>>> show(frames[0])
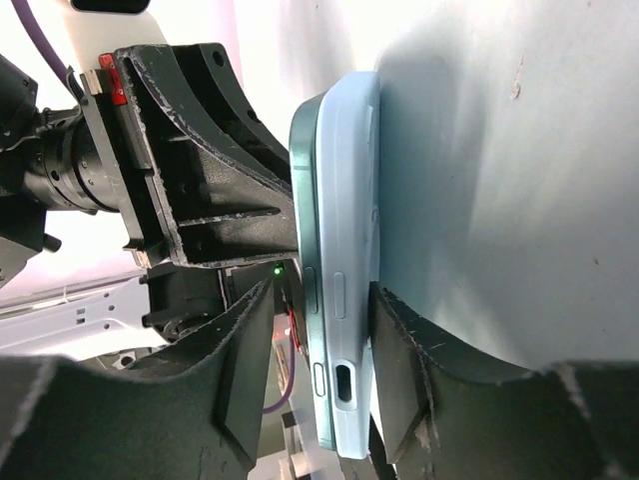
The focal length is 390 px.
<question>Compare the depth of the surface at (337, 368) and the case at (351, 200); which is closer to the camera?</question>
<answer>the case at (351, 200)</answer>
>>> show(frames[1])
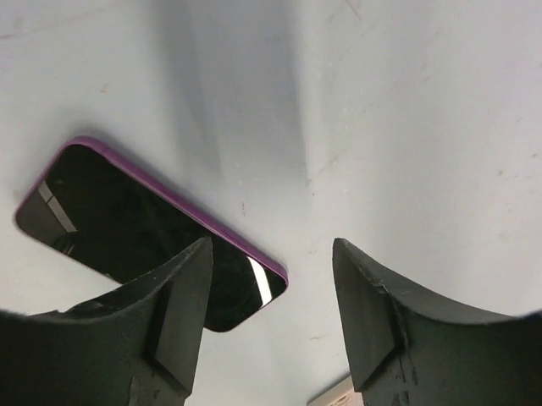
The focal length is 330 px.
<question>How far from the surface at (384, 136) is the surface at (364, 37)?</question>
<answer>4.8 centimeters</answer>
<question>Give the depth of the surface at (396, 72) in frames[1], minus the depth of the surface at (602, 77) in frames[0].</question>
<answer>8.0 centimeters</answer>
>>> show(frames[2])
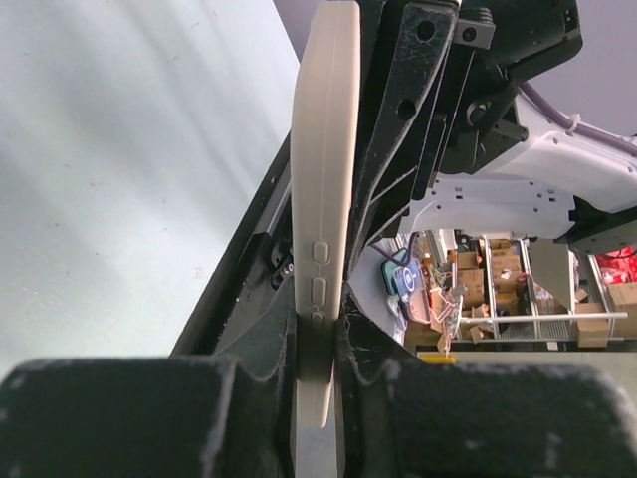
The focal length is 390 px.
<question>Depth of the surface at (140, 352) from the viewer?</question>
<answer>29.5 centimeters</answer>
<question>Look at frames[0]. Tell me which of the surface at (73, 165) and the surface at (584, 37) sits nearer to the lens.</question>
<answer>the surface at (584, 37)</answer>
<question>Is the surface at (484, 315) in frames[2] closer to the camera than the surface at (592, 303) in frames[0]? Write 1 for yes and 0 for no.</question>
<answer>0</answer>
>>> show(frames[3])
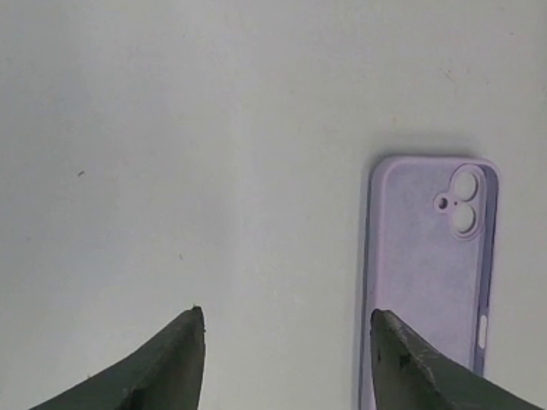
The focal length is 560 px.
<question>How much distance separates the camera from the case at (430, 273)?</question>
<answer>29.7 centimeters</answer>
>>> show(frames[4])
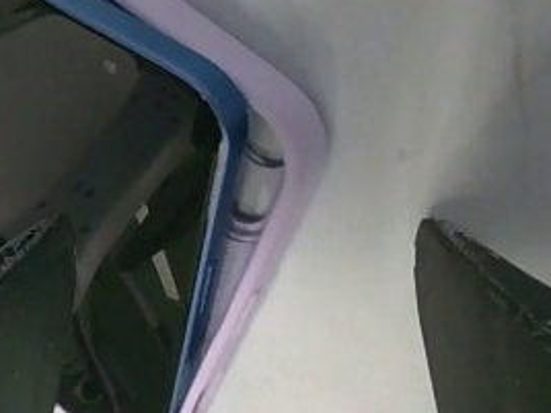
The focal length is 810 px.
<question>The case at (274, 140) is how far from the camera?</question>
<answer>17.0 centimeters</answer>
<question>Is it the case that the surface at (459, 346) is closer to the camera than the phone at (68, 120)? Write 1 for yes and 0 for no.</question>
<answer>1</answer>
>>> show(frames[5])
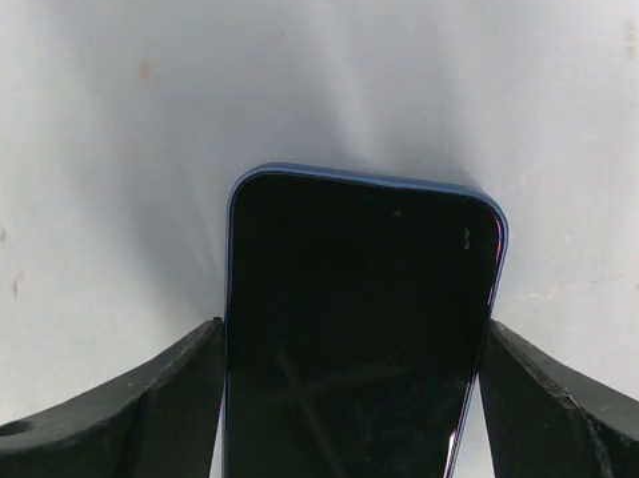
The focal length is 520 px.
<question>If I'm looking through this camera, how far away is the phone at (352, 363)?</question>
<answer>14.7 centimeters</answer>
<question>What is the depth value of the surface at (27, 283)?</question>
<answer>16.2 centimeters</answer>
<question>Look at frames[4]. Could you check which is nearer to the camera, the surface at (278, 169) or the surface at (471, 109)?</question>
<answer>the surface at (471, 109)</answer>
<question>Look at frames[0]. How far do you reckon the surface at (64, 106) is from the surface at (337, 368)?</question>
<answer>57.7 centimeters</answer>
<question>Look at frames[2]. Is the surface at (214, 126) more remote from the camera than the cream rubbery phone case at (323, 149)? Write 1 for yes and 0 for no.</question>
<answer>1</answer>
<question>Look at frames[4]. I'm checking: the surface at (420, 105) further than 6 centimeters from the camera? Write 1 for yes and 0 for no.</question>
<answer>1</answer>
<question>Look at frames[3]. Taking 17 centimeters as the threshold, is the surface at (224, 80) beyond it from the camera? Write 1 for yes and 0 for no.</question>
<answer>1</answer>
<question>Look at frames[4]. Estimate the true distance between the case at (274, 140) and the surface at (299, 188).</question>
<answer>1.1 centimeters</answer>
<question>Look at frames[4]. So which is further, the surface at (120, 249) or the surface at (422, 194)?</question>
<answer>the surface at (120, 249)</answer>
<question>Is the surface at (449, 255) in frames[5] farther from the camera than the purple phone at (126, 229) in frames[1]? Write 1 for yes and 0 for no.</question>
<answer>0</answer>
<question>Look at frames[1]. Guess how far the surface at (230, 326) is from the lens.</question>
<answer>22.7 centimeters</answer>
